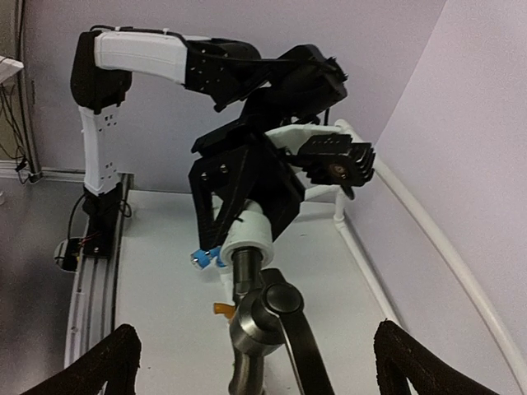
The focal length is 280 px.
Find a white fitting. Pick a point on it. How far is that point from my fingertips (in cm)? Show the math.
Where the fingertips would meet: pixel (263, 339), depth: about 9.4 cm
White fitting: pixel (251, 230), depth: about 18.8 cm
Forward = object depth - fingertip depth = 18.8 - 9.4 = 9.4 cm
Right of the fingertips: about -0.6 cm
Down from the fingertips: about -3.0 cm
Total distance = sqrt(forward^2 + right^2 + down^2) = sqrt(9.4^2 + (-0.6)^2 + (-3.0)^2) = 9.9 cm
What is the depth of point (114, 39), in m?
0.303
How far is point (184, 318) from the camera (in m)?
0.545
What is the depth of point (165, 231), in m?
0.706
